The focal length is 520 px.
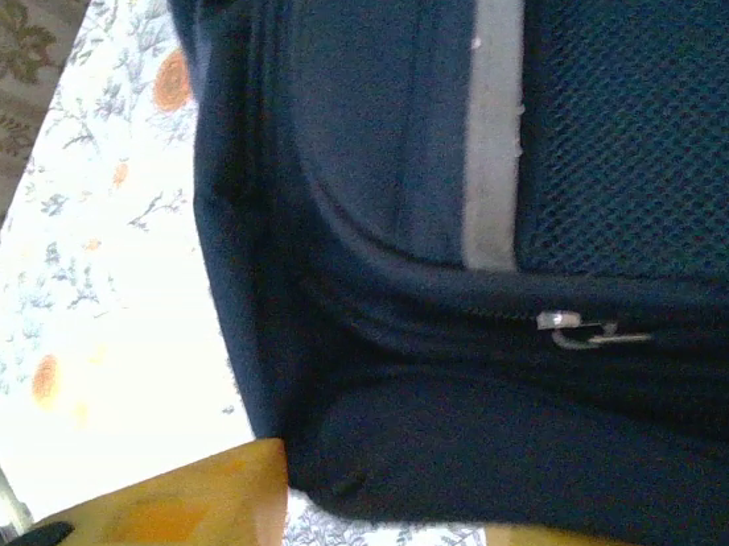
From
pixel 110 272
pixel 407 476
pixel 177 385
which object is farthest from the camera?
pixel 110 272

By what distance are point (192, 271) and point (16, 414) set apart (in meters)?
0.185

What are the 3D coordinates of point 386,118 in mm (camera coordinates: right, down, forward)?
(4, -29, 96)

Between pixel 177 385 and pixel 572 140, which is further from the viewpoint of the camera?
pixel 177 385

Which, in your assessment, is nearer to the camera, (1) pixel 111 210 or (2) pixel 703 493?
(2) pixel 703 493

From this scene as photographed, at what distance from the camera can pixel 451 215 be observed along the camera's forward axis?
0.085 meters

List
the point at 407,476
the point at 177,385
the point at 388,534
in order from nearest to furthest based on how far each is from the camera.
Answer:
the point at 407,476
the point at 388,534
the point at 177,385

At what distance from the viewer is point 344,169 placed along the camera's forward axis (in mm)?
98

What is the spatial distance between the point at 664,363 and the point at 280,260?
0.075 metres

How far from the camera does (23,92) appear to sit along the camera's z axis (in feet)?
1.391

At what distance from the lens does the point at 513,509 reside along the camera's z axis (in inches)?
2.74

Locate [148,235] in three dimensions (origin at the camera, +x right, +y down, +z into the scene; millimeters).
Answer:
(-119, -21, 286)

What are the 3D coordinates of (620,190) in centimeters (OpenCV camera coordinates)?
(3.8, -1.2, 7.6)

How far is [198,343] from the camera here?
25.0 cm

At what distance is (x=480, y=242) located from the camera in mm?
82

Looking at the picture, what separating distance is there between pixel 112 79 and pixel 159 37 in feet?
0.160

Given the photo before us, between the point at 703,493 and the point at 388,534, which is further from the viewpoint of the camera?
the point at 388,534

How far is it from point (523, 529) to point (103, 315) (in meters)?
0.288

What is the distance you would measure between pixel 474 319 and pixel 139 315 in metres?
0.236

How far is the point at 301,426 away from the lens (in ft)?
0.332

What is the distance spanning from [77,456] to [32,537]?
0.884 feet

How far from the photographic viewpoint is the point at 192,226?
0.265 meters

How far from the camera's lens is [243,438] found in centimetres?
22.4
